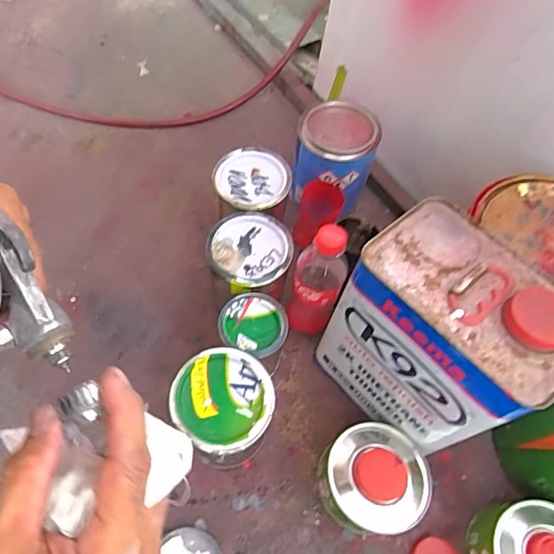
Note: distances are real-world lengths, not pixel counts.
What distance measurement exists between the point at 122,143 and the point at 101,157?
0.045 meters

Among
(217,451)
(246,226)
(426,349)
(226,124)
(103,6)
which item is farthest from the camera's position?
(103,6)

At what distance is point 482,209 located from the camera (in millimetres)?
482

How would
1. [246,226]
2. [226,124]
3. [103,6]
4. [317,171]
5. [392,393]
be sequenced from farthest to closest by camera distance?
1. [103,6]
2. [226,124]
3. [317,171]
4. [246,226]
5. [392,393]

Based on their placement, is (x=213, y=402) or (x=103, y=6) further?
(x=103, y=6)

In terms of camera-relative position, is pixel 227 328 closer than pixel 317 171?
Yes

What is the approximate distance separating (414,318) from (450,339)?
3.0cm

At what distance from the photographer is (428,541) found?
0.512 meters

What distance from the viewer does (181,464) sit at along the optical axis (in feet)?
0.813

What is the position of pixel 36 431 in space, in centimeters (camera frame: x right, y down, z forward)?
(-12.2, 7.8, 22.4)

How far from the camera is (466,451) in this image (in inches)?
22.70

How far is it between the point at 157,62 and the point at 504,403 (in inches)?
32.45

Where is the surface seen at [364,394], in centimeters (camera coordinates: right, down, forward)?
(9.4, 12.9, 53.1)

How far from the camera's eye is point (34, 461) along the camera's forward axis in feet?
0.697

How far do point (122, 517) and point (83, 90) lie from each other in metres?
0.842

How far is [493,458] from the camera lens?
0.578m

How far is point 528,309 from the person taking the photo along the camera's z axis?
0.374 m

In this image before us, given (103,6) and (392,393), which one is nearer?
(392,393)

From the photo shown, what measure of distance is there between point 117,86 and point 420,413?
0.756 metres

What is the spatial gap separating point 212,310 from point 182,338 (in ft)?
0.175

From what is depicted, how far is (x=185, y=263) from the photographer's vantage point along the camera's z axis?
0.651m

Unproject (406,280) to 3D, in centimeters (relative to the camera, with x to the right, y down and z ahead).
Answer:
(10.1, 0.2, 38.6)

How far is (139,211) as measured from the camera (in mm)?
693
